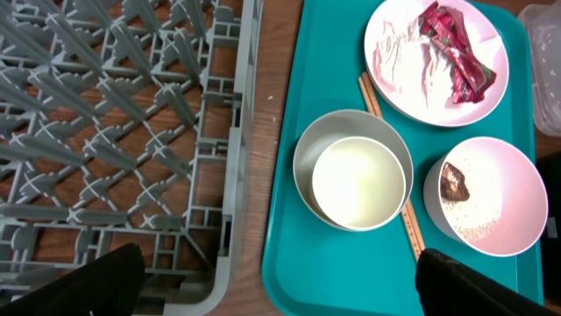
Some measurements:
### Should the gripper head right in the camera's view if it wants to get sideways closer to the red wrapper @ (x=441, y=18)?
yes

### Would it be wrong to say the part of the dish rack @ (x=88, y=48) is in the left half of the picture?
no

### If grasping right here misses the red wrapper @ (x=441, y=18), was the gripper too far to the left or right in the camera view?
left

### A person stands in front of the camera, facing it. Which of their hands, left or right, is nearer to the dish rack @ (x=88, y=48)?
right

